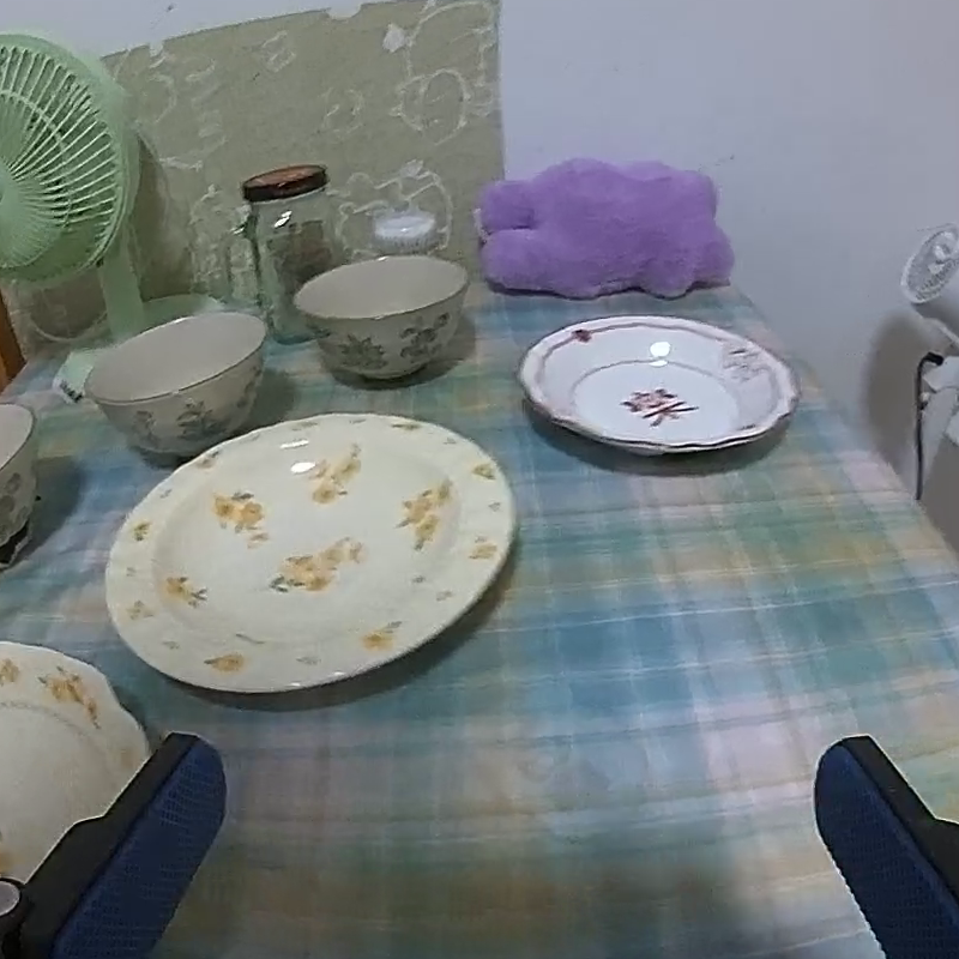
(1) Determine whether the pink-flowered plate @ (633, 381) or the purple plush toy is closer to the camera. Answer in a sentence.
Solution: Of the purple plush toy and the pink-flowered plate @ (633, 381), the one nearer the lens is the pink-flowered plate.
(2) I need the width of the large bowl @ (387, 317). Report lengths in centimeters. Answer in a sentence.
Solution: Side to side, the width of the large bowl @ (387, 317) is about 10.3 centimetres.
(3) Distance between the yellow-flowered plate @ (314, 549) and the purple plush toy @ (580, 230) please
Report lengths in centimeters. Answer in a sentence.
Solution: Measured point to point, the yellow-flowered plate @ (314, 549) and the purple plush toy @ (580, 230) are 39.0 centimetres apart.
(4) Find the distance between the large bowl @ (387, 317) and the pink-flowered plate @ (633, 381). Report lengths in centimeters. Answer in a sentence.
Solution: The vector from the large bowl @ (387, 317) to the pink-flowered plate @ (633, 381) has a length of 17.3 centimetres.
